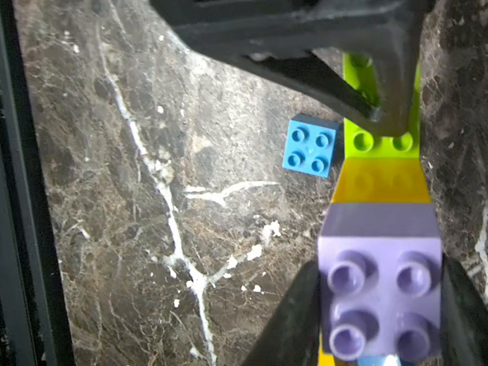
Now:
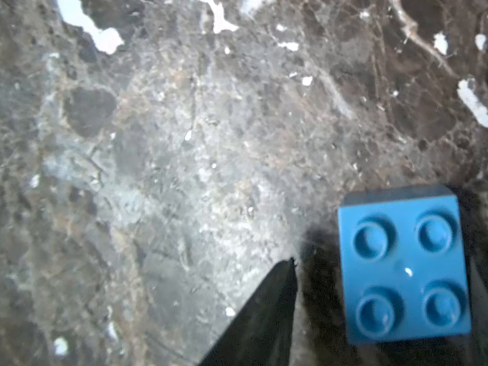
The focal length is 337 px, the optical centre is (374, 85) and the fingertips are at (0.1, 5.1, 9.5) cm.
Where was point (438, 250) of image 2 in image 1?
[321, 147]
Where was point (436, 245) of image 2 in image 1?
[321, 145]
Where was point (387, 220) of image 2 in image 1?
[306, 129]
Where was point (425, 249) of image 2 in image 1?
[317, 145]
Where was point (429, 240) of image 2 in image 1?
[319, 142]
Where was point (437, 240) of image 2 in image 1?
[322, 143]
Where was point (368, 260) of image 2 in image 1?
[296, 142]
